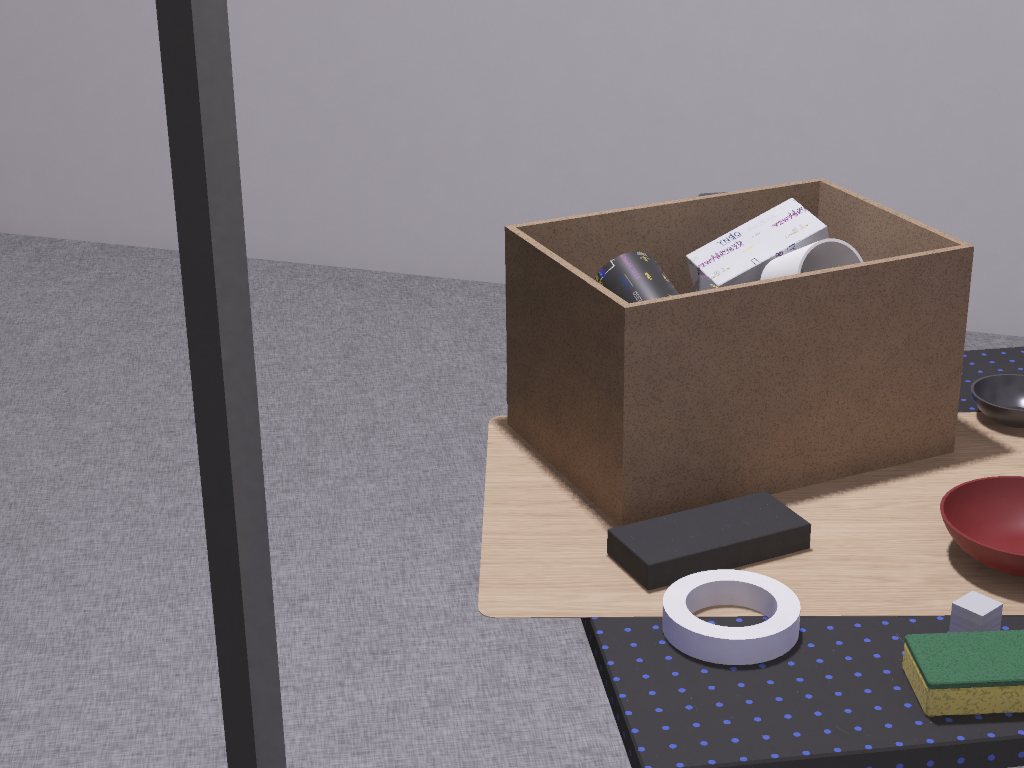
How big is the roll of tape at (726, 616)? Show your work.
Actual size ≈ 11.0 cm
Edge pixels: (663, 613), (799, 621)
Size in pixels = √((799 - 663)² + (621 - 613)²) = 136 px
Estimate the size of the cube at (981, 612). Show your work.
Actual size ≈ 4.0 cm
Edge pixels: (951, 612), (1001, 612)
Size in pixels = 1001 - 951 = 50 px
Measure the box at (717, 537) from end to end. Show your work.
Actual size ≈ 17.6 cm
Edge pixels: (617, 562), (801, 517)
Size in pixels = √((801 - 617)² + (562 - 517)²) = 189 px
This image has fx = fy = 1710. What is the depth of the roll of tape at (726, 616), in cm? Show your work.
Distance = focal length · actual size / size in pixels = 1710 · 11.0 / 136 = 138.3 cm
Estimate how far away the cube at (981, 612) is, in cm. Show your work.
Distance = focal length · actual size / size in pixels = 1710 · 4.0 / 50 = 136.8 cm
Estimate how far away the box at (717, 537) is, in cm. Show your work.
Distance = focal length · actual size / size in pixels = 1710 · 17.6 / 189 = 159.2 cm
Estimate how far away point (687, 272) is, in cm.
183.0
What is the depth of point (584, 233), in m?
1.759
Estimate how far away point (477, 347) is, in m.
4.430
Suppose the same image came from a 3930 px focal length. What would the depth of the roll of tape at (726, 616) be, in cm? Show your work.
Distance = focal length · actual size / size in pixels = 3930 · 11.0 / 136 = 317.9 cm
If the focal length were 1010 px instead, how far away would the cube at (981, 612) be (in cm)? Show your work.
Distance = focal length · actual size / size in pixels = 1010 · 4.0 / 50 = 80.8 cm
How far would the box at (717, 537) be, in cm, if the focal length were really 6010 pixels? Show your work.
Distance = focal length · actual size / size in pixels = 6010 · 17.6 / 189 = 559.7 cm
